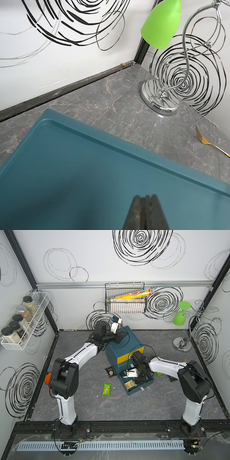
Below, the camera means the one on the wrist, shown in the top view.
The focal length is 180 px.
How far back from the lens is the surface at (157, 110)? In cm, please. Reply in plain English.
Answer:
Measured from the camera, the surface at (157, 110) is 54.9 cm away.
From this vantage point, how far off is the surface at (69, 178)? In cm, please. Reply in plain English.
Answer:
The range from the camera to the surface at (69, 178) is 12.5 cm.
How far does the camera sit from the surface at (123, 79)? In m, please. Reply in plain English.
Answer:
The estimated depth of the surface at (123, 79) from the camera is 0.605 m.
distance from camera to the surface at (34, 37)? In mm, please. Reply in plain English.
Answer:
The range from the camera to the surface at (34, 37) is 378 mm.
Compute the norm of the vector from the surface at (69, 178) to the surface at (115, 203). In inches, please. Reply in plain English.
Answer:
Measured point to point, the surface at (69, 178) and the surface at (115, 203) are 1.3 in apart.
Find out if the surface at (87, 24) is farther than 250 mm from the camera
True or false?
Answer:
True.
